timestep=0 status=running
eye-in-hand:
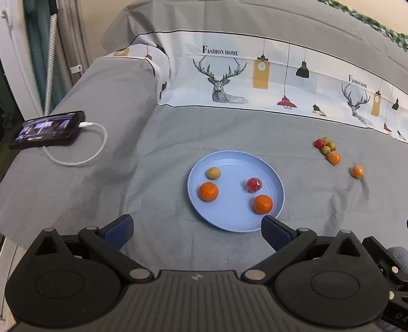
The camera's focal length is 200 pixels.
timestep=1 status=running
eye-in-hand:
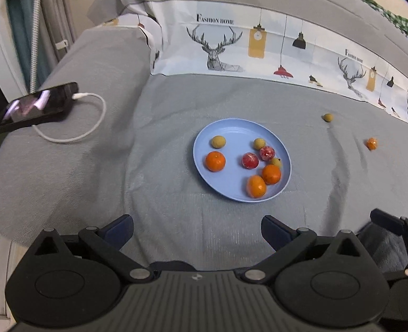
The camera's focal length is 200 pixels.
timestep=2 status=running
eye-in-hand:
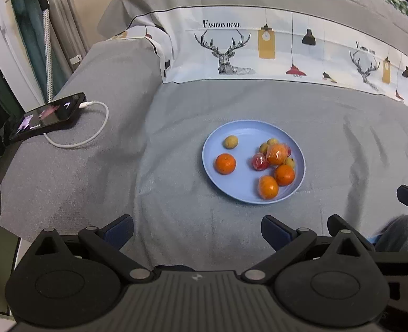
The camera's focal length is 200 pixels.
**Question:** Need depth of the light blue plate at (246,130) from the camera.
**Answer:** about 41.2 centimeters

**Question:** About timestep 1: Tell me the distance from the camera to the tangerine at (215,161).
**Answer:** about 35.2 centimeters

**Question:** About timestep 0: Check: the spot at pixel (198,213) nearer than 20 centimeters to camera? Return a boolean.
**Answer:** false

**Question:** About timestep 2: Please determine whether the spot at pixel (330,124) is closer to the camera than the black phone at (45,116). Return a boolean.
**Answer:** false

